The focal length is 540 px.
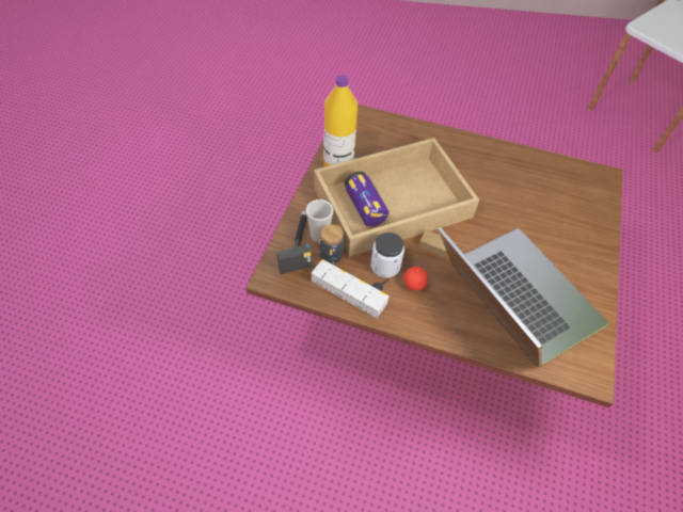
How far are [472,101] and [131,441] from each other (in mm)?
2195

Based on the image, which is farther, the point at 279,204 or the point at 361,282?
the point at 279,204

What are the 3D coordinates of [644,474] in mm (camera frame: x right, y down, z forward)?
(969, 699, 1719)

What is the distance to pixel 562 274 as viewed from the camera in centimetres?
139.8

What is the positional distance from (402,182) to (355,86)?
1394 millimetres

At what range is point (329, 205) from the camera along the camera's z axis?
138.6 cm

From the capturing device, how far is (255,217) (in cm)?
227.2

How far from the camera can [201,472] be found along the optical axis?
1676 millimetres

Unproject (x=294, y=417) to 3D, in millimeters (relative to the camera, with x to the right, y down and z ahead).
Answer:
(-158, 538, 1785)

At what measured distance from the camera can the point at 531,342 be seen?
1097mm

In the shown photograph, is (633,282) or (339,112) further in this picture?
(633,282)

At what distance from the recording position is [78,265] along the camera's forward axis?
2102 millimetres

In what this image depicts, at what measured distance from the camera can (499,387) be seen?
1871 millimetres

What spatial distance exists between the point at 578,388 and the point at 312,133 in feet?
5.766

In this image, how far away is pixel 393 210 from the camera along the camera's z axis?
1515 mm

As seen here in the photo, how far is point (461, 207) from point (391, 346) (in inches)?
27.31

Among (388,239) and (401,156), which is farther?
(401,156)
